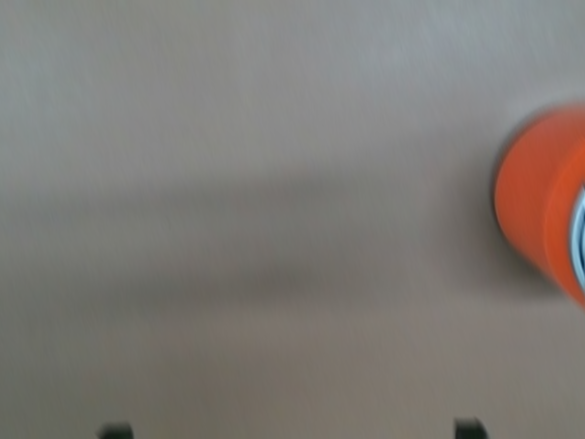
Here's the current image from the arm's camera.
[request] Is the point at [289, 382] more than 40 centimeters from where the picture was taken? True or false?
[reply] true
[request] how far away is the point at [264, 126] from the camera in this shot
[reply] 59.8 centimeters
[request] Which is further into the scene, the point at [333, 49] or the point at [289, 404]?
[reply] the point at [289, 404]
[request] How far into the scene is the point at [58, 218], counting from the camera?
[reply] 65.3 centimeters
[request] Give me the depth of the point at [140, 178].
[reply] 63.0 centimeters
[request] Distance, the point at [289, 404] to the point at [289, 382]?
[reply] 3.1 centimeters
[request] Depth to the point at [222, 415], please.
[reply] 68.4 centimeters
